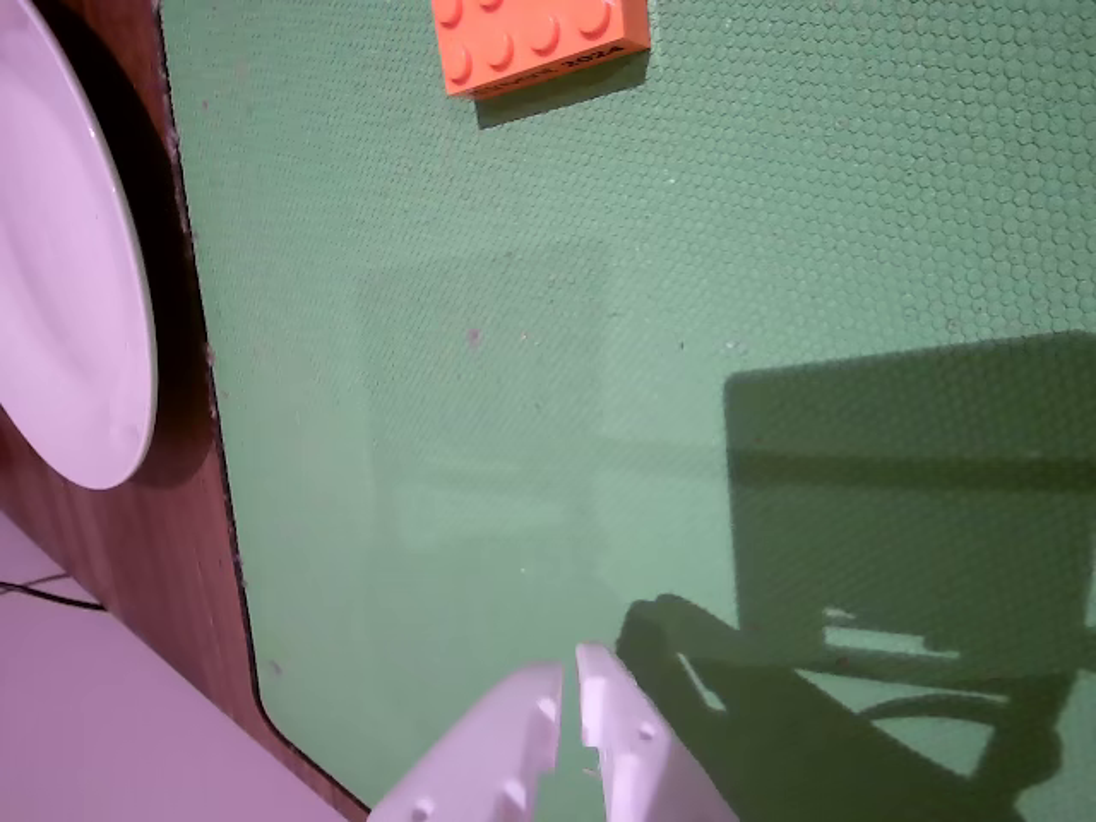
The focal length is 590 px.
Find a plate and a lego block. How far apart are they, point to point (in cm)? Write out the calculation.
Plate: pixel (77, 341), depth ≈ 25.0 cm
Lego block: pixel (500, 47), depth ≈ 9.6 cm
Difference in the image plane ≈ 17.8 cm
Depth difference = 25.0 - 9.6 = 15.4 cm
Distance = √(difference in the image plane² + depth difference²) = √(17.8² + 15.4²) = 23.5 cm
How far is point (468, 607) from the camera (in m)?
0.162
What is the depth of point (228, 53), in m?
0.148
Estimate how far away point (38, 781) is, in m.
0.302
